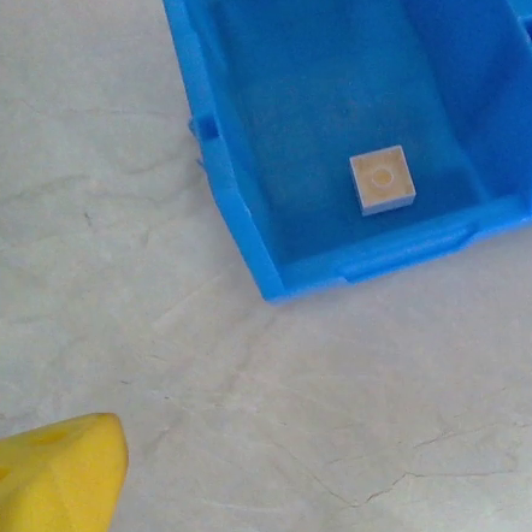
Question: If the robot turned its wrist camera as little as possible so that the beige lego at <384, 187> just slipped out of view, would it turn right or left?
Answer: left

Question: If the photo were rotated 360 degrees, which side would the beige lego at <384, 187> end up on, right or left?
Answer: right

